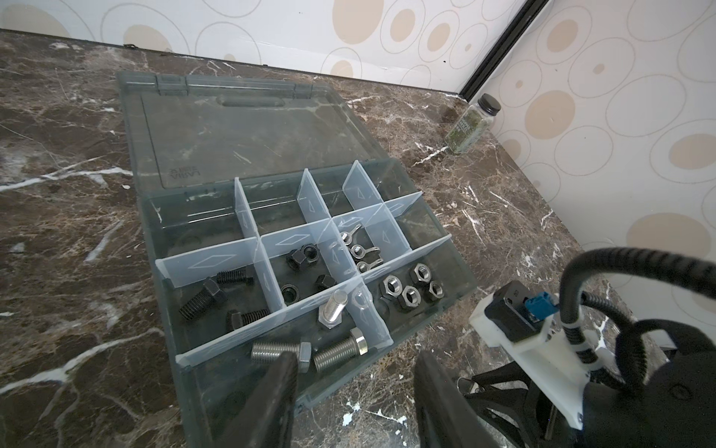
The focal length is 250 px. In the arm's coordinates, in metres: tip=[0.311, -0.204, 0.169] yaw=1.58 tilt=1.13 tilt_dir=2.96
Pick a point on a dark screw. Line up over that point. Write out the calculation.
Dark screw: pixel (210, 296)
Spot straight below the gripper: (281, 396)
Error right in the picture ≈ -0.074 m
Error up in the picture ≈ 0.066 m
Picture right, in the arm's axes = (cos(yaw), sin(yaw)) = (cos(1.58), sin(1.58)) = (-0.009, 1.000)
Picture up, in the arm's axes = (-sin(yaw), cos(yaw)) = (-1.000, -0.009)
Move = error right × picture right + error up × picture up = -0.074 × (-0.009, 1.000) + 0.066 × (-1.000, -0.009) = (-0.065, -0.075) m
Target = tip + move = (0.311, -0.204) + (-0.065, -0.075) = (0.246, -0.279) m
Distance to move = √((-0.065)² + (-0.075)²) = 0.099 m
Lined up before moving (within 0.02 m)? 0.099 ≥ 0.02, so no
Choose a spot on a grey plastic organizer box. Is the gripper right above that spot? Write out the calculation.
Grey plastic organizer box: pixel (222, 137)
Spot straight below the gripper: (281, 396)
Error right in the picture ≈ -0.120 m
Error up in the picture ≈ 0.263 m
Picture right, in the arm's axes = (cos(yaw), sin(yaw)) = (cos(1.58), sin(1.58)) = (-0.009, 1.000)
Picture up, in the arm's axes = (-sin(yaw), cos(yaw)) = (-1.000, -0.009)
Move = error right × picture right + error up × picture up = -0.120 × (-0.009, 1.000) + 0.263 × (-1.000, -0.009) = (-0.262, -0.122) m
Target = tip + move = (0.311, -0.204) + (-0.262, -0.122) = (0.049, -0.326) m
Distance to move = √((-0.262)² + (-0.122)²) = 0.289 m
Lined up (within 0.02 m)? 0.289 ≥ 0.02, so no
